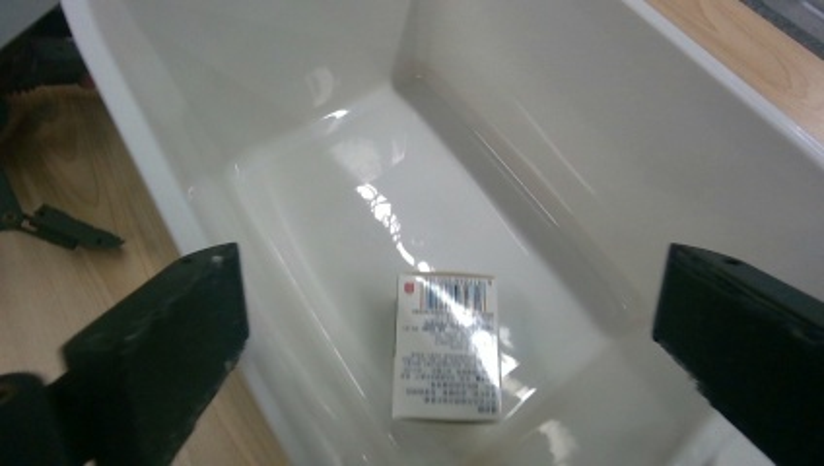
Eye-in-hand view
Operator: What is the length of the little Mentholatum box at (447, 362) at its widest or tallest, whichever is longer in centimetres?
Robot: 6.0
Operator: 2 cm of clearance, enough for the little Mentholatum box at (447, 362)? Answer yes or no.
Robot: No.
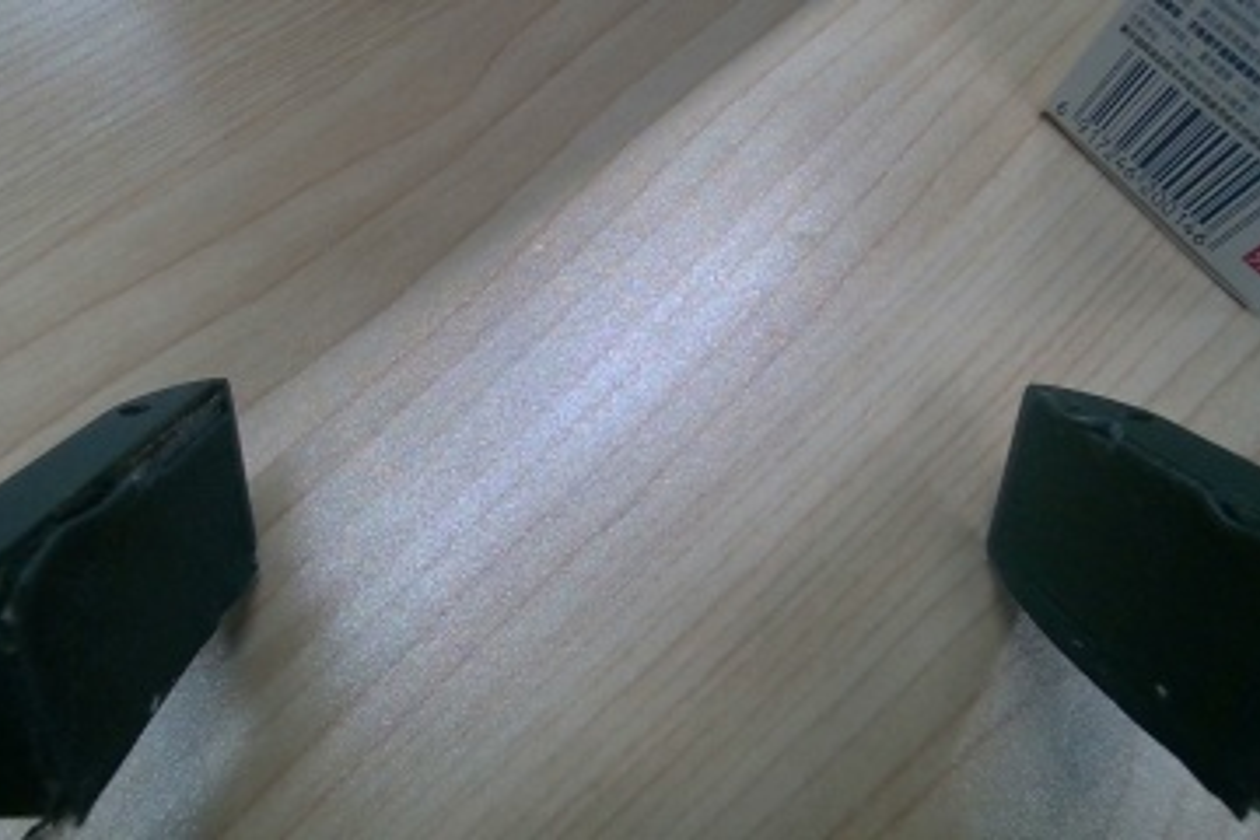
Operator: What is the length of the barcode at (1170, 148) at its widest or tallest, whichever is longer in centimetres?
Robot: 2.9
